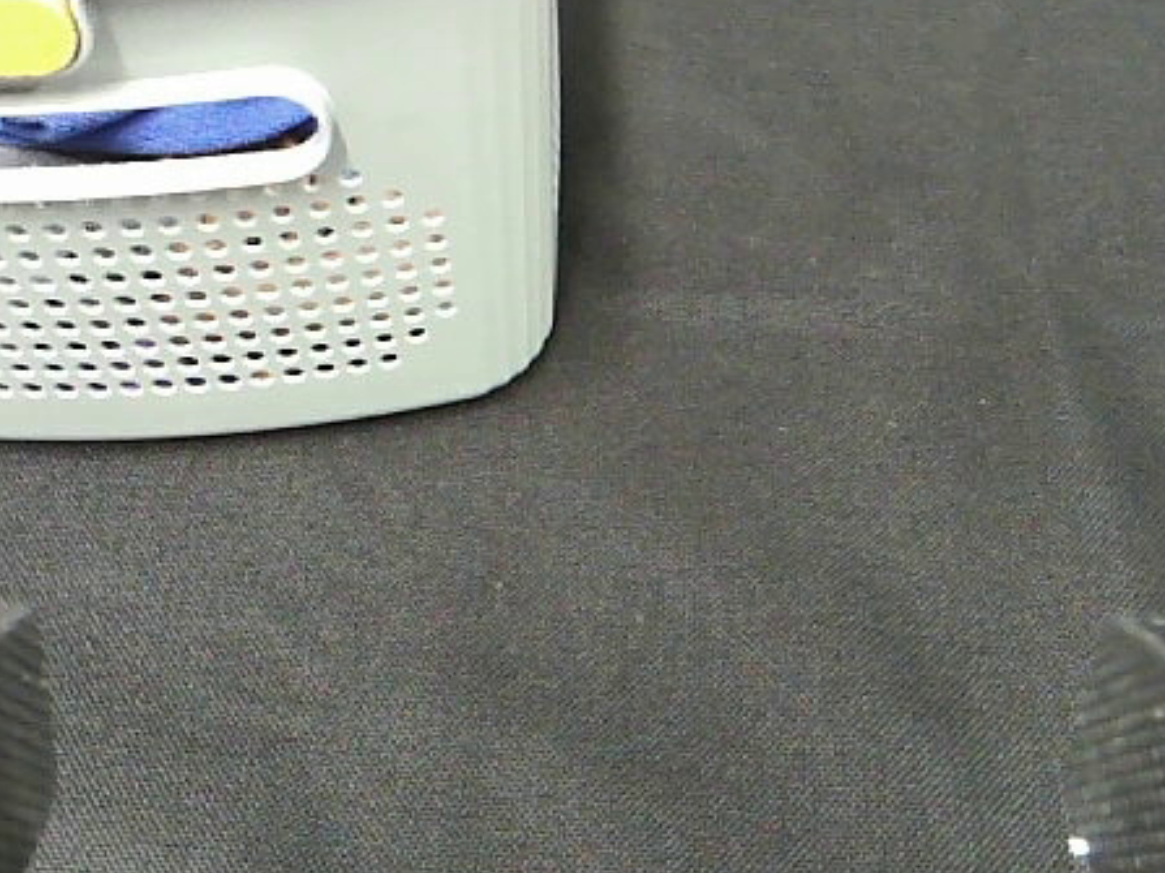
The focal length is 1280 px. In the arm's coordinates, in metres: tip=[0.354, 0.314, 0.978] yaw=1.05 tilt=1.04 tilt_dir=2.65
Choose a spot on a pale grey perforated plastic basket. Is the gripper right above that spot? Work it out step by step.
Pale grey perforated plastic basket: pixel (220, 298)
Spot straight below the gripper: below the picture
Error right in the picture ≈ -0.110 m
Error up in the picture ≈ 0.204 m
Picture right, in the arm's axes = (cos(yaw), sin(yaw)) = (cos(1.05), sin(1.05)) = (0.498, 0.867)
Picture up, in the arm's axes = (-sin(yaw), cos(yaw)) = (-0.867, 0.498)
Move = error right × picture right + error up × picture up = -0.110 × (0.498, 0.867) + 0.204 × (-0.867, 0.498) = (-0.232, 0.006) m
Goal = tip + move = (0.354, 0.314) + (-0.232, 0.006) = (0.122, 0.320) m
Distance to move = √((-0.232)² + 0.006²) = 0.232 m
Lined up (within 0.02 m)? 0.232 ≥ 0.02, so no
